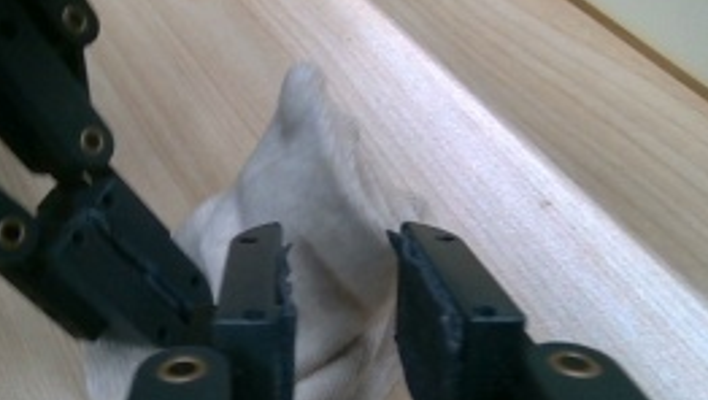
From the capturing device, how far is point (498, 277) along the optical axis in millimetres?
151

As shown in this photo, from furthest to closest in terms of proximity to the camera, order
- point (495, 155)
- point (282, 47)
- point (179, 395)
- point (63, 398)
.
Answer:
point (282, 47), point (495, 155), point (63, 398), point (179, 395)

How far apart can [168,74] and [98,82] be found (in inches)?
0.99

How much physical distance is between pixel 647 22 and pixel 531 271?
0.249ft

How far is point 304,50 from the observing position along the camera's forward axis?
0.19 metres

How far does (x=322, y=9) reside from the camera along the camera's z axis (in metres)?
0.20

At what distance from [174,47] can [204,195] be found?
0.06 m

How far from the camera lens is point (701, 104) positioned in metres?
0.17

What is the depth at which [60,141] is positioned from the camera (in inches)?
3.99

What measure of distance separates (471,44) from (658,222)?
74 millimetres

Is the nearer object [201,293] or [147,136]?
[201,293]

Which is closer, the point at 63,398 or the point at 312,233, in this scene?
the point at 312,233

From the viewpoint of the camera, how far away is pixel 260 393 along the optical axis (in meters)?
0.07

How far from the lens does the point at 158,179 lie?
0.17 metres

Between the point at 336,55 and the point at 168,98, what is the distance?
56 mm

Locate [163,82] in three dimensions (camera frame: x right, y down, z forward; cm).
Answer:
(-6.3, -3.9, 19.1)

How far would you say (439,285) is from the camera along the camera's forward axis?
3.08 inches

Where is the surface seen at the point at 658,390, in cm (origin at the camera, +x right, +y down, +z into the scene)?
(6.7, 4.3, 13.6)

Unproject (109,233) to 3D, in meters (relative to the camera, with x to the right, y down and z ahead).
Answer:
(-0.046, 0.006, 0.107)

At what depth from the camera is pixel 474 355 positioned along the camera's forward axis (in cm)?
6.9

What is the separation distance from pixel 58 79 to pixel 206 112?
0.08 m

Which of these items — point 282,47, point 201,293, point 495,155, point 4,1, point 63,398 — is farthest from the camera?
point 282,47

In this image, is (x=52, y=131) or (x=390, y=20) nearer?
(x=52, y=131)
